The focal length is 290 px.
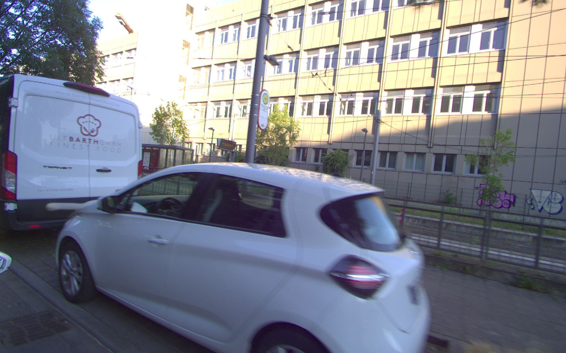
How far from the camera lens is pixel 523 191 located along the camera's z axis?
2046cm

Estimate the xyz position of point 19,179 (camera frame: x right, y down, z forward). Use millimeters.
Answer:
(-3573, -62, 3923)

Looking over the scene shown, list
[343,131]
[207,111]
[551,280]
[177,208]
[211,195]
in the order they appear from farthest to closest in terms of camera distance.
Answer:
[207,111] > [343,131] > [551,280] > [177,208] > [211,195]

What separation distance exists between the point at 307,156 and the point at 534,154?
17.9 meters

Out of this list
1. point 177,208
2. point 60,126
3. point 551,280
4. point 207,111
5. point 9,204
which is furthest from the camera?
point 207,111

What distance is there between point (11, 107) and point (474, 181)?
2559cm

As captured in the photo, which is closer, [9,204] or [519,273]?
[9,204]

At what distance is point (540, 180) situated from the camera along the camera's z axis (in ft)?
65.6

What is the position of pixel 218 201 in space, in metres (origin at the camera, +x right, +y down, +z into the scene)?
(-0.56, 0.14, 2.46)

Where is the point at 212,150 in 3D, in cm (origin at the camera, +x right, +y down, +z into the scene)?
(-922, -423, 3751)

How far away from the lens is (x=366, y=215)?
98.2 inches

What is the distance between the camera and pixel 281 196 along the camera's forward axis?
2175 mm

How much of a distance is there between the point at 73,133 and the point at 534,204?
25878mm

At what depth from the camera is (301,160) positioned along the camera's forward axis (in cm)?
3038

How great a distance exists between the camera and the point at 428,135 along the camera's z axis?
23.9 meters

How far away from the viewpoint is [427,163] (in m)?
23.8

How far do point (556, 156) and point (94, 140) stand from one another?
1031 inches

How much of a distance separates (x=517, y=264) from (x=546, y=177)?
20421mm

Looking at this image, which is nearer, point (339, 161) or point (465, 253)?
point (465, 253)

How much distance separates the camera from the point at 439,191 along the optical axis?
2323cm

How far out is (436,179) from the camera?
76.7 feet

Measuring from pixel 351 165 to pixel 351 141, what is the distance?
305 centimetres

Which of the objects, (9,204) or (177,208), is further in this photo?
(9,204)
